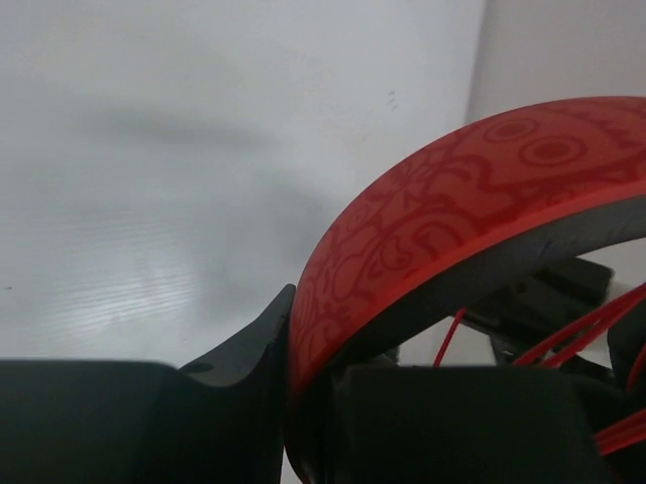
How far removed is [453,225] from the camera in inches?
2.59

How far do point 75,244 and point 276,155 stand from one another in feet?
0.672

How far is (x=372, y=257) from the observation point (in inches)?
2.95

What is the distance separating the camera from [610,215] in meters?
0.062

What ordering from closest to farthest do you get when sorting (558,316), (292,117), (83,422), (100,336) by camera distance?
(83,422) < (558,316) < (100,336) < (292,117)

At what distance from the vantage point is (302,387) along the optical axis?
8.0cm

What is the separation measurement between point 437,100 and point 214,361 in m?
0.686

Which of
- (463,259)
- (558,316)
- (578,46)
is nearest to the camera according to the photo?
(463,259)

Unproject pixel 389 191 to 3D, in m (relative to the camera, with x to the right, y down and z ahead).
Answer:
(0.014, -0.012, 0.085)

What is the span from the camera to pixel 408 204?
0.075m

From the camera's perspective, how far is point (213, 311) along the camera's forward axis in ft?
1.290

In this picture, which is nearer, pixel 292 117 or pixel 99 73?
pixel 99 73

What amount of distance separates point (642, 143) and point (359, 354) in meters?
0.059

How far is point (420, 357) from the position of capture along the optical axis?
868 mm

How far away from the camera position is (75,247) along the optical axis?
0.924ft

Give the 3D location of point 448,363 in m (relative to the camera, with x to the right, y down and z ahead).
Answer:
(0.291, 0.273, 0.915)

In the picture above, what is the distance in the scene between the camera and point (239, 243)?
400mm

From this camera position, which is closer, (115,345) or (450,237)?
(450,237)

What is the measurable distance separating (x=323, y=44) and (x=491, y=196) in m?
0.421

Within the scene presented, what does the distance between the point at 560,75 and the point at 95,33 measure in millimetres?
744

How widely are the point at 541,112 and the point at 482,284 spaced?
0.122ft

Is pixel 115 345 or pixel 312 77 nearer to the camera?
pixel 115 345

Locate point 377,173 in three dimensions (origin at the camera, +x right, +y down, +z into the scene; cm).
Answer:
(7.7, -10.3, 56.9)
